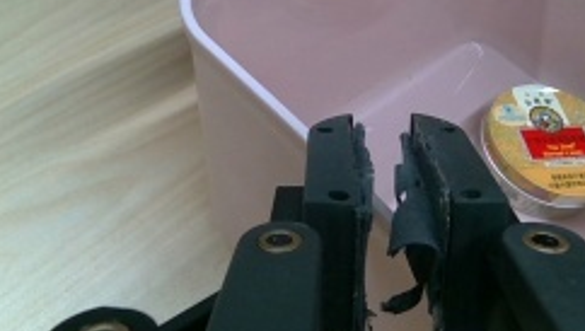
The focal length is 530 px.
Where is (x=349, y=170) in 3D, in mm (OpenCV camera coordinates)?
(10, 1, 87)

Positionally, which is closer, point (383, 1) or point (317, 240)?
point (317, 240)

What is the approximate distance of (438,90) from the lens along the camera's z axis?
294 mm

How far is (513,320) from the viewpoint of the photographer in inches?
2.73

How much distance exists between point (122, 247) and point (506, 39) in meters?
0.240

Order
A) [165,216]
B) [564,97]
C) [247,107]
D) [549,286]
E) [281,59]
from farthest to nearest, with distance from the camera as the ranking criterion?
[564,97], [165,216], [281,59], [247,107], [549,286]

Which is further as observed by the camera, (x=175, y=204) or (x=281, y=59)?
(x=175, y=204)

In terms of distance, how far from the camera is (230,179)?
180 mm

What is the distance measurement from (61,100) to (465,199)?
24.3cm

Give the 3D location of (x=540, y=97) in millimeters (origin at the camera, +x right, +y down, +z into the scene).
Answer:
(130, -35, 263)

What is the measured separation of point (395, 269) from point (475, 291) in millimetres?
21

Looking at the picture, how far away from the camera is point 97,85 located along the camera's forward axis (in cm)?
28.0

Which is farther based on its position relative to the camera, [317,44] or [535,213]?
[535,213]

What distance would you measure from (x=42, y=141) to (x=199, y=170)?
0.247 feet

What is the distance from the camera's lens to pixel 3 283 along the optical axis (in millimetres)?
222

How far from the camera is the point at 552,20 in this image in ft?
0.901

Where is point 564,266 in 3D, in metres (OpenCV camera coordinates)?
(0.035, 0.013, 0.065)

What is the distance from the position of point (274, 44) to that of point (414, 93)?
12.1cm

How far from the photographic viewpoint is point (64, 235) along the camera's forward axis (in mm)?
235

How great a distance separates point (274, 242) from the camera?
0.076 m

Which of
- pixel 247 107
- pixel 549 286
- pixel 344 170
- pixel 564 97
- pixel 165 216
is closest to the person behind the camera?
pixel 549 286

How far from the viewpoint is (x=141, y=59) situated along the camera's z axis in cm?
29.2

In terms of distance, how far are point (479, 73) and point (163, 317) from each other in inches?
8.58
